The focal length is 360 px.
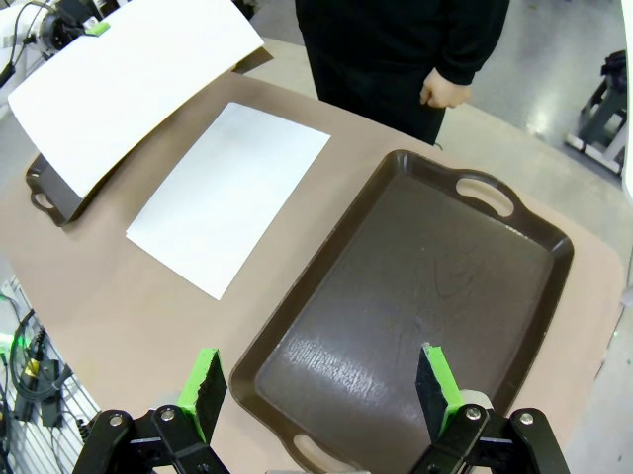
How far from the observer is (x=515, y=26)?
1.909m

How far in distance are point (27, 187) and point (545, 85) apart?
245.0cm

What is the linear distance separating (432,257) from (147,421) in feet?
1.283

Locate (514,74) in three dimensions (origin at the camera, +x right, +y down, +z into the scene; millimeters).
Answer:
(1175, -1037, 1723)

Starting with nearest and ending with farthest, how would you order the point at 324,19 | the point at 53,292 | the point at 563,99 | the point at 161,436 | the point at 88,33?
1. the point at 161,436
2. the point at 88,33
3. the point at 53,292
4. the point at 324,19
5. the point at 563,99

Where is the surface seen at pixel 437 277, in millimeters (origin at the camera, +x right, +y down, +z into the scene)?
(145, 37, 416)

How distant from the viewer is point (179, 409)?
92 mm

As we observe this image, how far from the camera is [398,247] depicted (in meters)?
0.439

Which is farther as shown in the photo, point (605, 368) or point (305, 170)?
point (605, 368)

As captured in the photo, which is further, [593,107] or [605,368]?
[593,107]

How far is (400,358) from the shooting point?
0.385 meters

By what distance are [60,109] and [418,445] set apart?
0.569 m

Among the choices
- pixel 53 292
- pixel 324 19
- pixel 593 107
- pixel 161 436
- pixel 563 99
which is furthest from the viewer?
pixel 563 99

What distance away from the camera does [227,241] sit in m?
0.485

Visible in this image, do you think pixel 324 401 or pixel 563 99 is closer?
pixel 324 401

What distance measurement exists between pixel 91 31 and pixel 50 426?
28.57 inches

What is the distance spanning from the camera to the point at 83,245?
0.528m

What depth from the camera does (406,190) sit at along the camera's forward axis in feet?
1.537

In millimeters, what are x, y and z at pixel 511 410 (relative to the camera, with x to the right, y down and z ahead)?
(228, 192, 346)

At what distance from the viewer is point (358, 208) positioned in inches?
17.73

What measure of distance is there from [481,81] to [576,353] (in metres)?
1.843

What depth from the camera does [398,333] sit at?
1.304 feet

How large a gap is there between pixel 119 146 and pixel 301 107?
31.6cm
